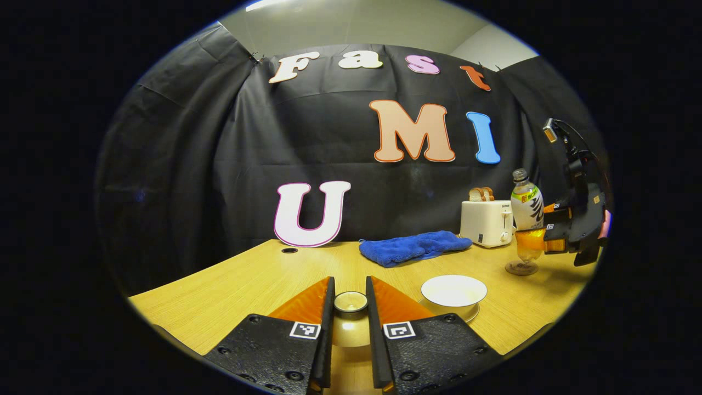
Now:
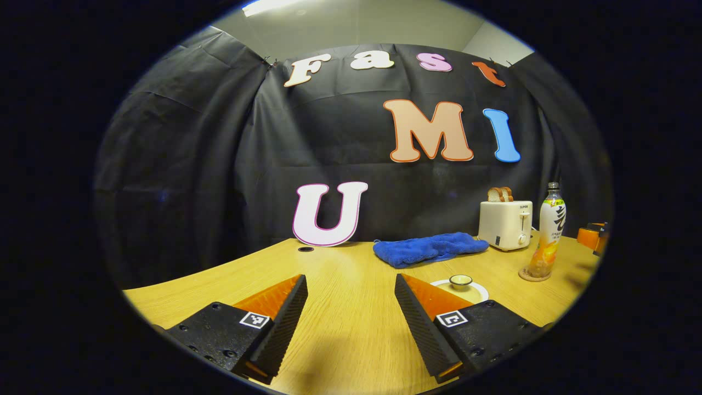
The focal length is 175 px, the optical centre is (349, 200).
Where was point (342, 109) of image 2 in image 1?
[326, 108]
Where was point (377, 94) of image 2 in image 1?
[363, 94]
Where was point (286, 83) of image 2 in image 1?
[271, 80]
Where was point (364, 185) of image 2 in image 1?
[347, 185]
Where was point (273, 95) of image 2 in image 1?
[257, 91]
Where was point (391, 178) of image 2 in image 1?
[374, 178]
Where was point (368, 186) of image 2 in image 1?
[351, 186]
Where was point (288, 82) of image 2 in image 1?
[273, 78]
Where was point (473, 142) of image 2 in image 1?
[455, 144]
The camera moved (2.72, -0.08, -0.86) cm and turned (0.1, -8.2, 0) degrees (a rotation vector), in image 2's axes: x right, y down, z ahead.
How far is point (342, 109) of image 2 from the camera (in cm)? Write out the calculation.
In image 1: (326, 108)
Lens distortion: too large to triangulate
Depth: about 65.5 cm
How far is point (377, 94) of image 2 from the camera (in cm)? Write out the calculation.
In image 1: (363, 94)
Lens distortion: too large to triangulate
Depth: about 62.5 cm
